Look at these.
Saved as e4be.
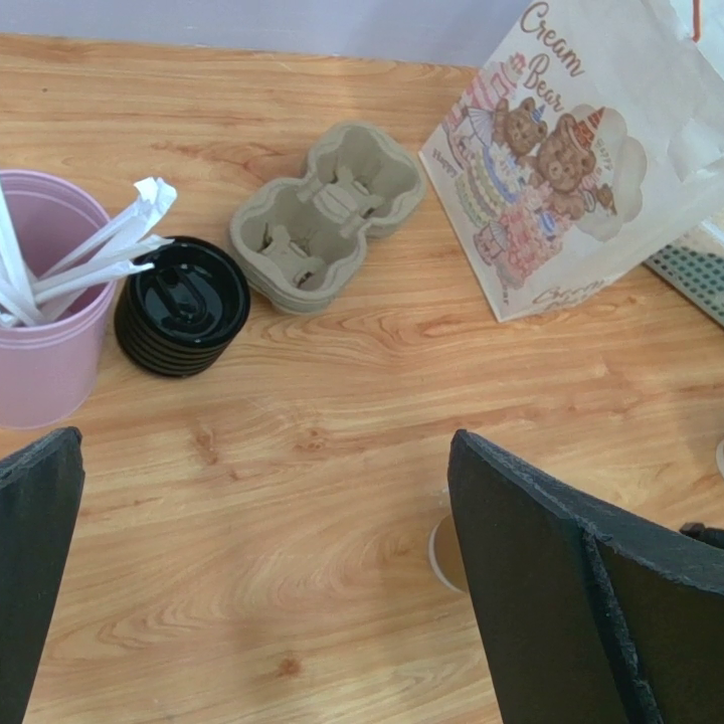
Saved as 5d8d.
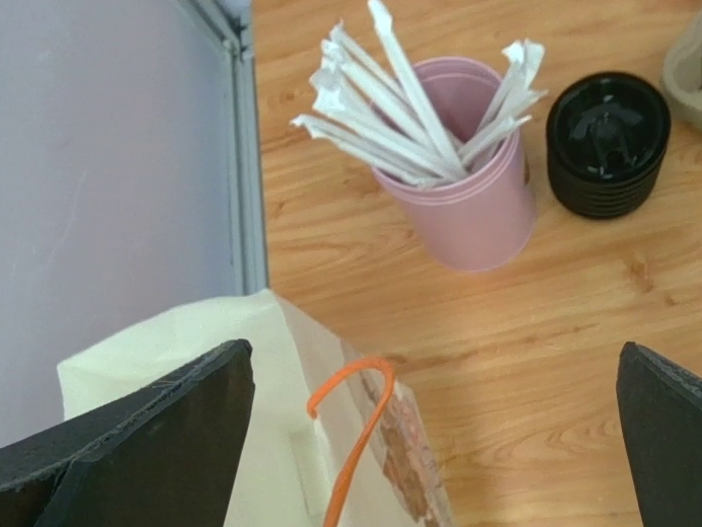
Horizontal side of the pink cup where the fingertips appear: left
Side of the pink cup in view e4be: left.
